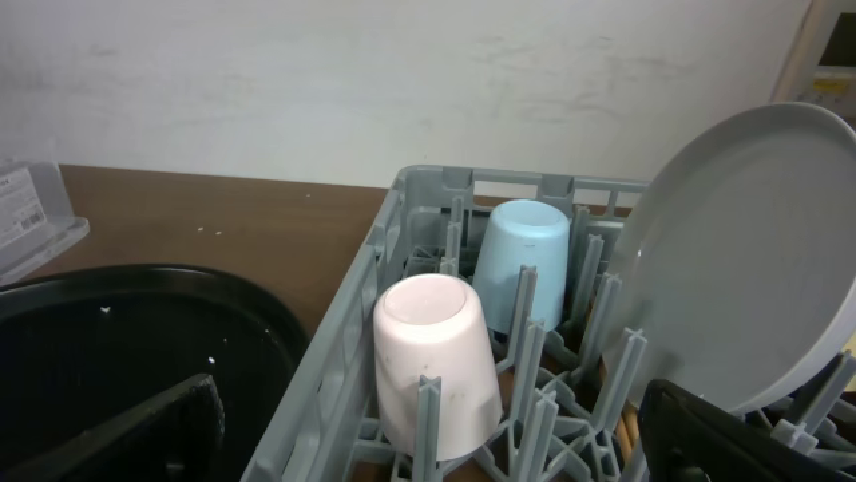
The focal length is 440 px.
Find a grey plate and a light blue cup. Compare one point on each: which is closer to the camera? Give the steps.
Grey plate: at (732, 261), depth ≈ 25.1 cm
Light blue cup: at (527, 234), depth ≈ 30.6 cm
Compare the depths: 25.1 < 30.6
Closer to the camera: grey plate
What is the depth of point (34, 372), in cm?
31.6
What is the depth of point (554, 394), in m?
0.294
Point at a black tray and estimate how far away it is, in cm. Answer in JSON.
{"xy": [117, 330], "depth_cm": 35.7}
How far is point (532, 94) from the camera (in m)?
0.556
